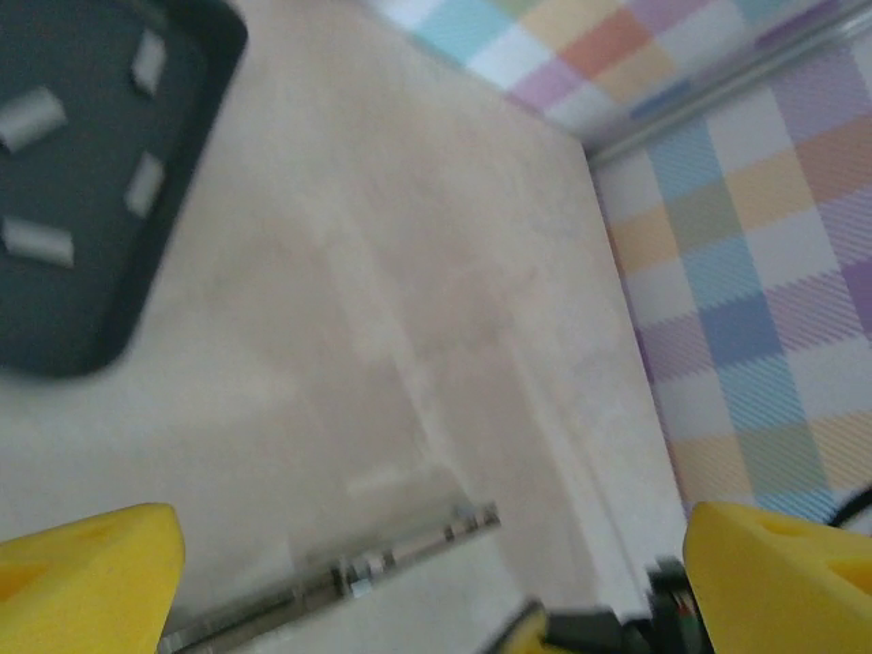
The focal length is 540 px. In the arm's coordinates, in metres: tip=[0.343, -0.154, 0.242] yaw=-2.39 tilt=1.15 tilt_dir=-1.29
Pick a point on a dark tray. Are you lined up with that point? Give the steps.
Dark tray: at (68, 320)
Spot straight below the gripper: (67, 583)
Error right in the image ≈ -0.034 m
Error up in the image ≈ 0.113 m
Image right, in the arm's axes = (cos(yaw), sin(yaw)) = (cos(-2.39), sin(-2.39)) = (-0.731, -0.683)
Image up, in the arm's axes = (-sin(yaw), cos(yaw)) = (0.683, -0.731)
Move = error right × image right + error up × image up = -0.034 × (-0.731, -0.683) + 0.113 × (0.683, -0.731) = (0.102, -0.059) m
Goal = tip + move = (0.343, -0.154) + (0.102, -0.059) = (0.445, -0.213) m
Length of the move = √(0.102² + (-0.059)²) = 0.118 m
Lined up (within 0.02 m)? 0.118 ≥ 0.02, so no
